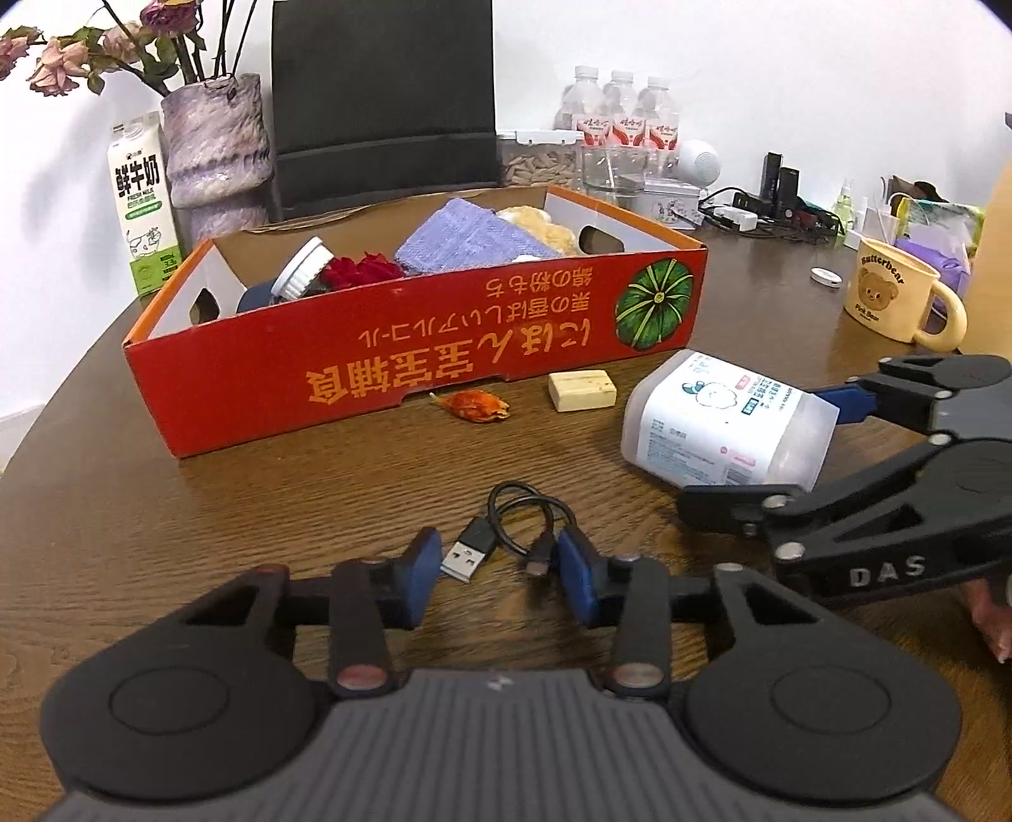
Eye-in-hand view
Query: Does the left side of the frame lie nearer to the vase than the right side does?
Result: yes
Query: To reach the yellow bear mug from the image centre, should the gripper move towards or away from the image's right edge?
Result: towards
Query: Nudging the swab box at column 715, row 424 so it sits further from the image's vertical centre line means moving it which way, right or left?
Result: right
